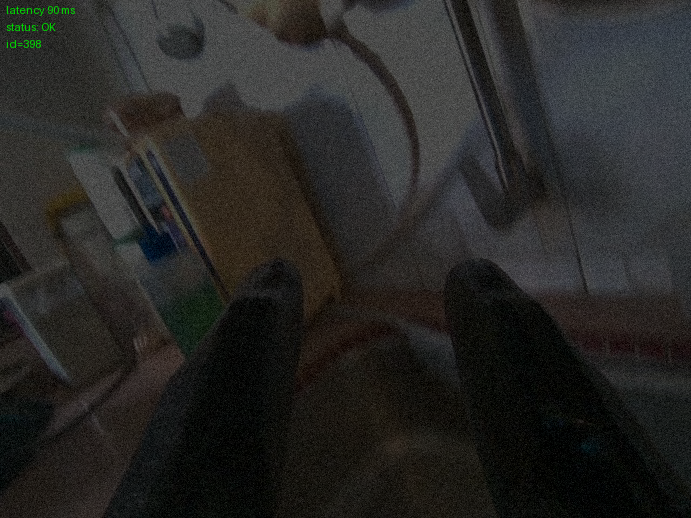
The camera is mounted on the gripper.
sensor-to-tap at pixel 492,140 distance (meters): 0.365
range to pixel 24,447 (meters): 0.535
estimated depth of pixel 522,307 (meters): 0.075
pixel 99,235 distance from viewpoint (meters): 0.797
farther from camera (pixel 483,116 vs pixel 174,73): pixel 174,73
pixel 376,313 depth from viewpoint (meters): 0.531
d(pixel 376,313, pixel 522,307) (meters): 0.461
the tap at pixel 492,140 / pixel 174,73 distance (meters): 0.564
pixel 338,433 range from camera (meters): 0.481
